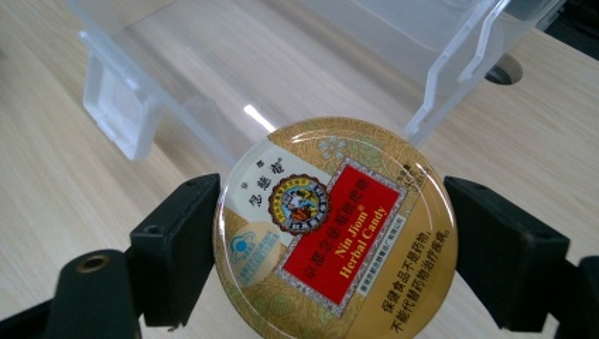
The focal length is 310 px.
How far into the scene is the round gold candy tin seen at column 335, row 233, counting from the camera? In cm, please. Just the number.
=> 8.1
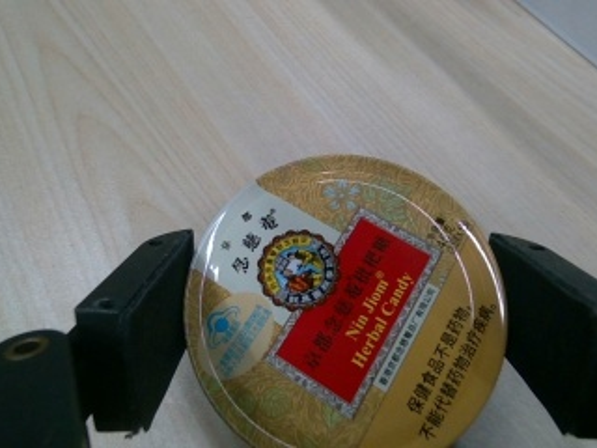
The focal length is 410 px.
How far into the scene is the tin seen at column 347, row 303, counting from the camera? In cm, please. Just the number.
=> 8.0
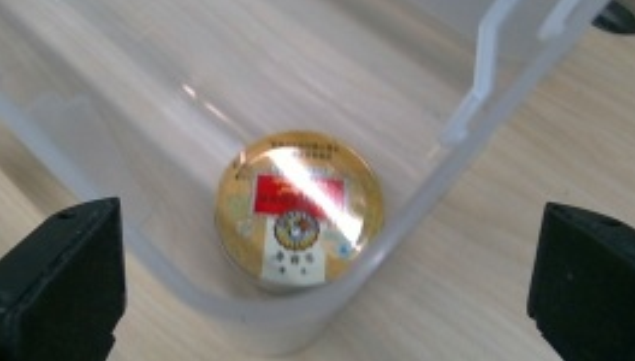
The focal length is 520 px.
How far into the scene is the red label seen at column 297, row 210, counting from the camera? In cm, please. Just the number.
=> 22.0
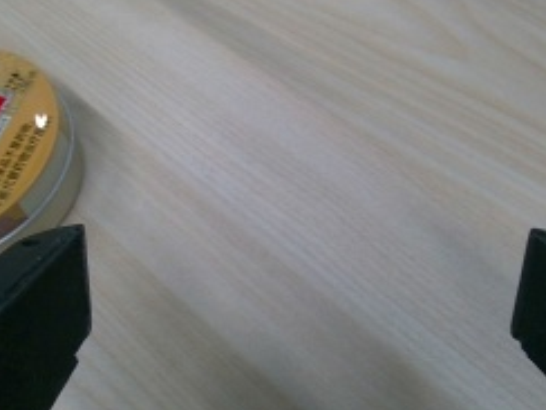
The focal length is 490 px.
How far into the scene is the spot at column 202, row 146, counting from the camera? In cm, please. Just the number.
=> 16.0
